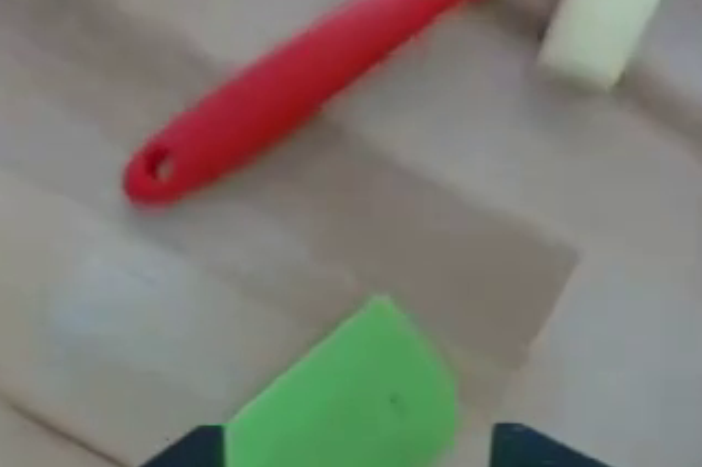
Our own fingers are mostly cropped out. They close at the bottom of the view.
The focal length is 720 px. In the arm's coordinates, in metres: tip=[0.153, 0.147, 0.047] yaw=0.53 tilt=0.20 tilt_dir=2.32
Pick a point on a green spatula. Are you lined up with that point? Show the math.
Green spatula: at (338, 430)
Going straight down, the gripper lands at: (361, 376)
Error right in the picture ≈ -0.004 m
Error up in the picture ≈ -0.014 m
Picture right, in the arm's axes = (cos(yaw), sin(yaw)) = (cos(0.53), sin(0.53)) = (0.863, 0.506)
Picture up, in the arm's axes = (-sin(yaw), cos(yaw)) = (-0.506, 0.863)
Move = error right * picture right + error up * picture up = -0.004 * (0.863, 0.506) + (-0.014) * (-0.506, 0.863) = (0.004, -0.014) m
Goal = tip + move = (0.153, 0.147) + (0.004, -0.014) = (0.157, 0.133) m
Length of the move = sqrt(0.004^2 + (-0.014)^2) = 0.015 m
Lined up (within 0.02 m)? 0.015 < 0.02, so yes
